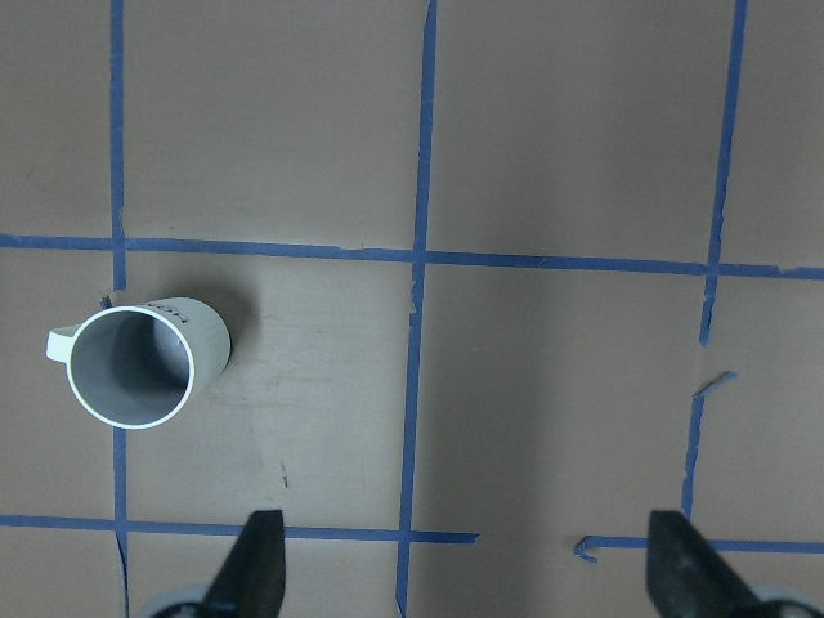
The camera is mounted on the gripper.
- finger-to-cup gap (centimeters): 39.6
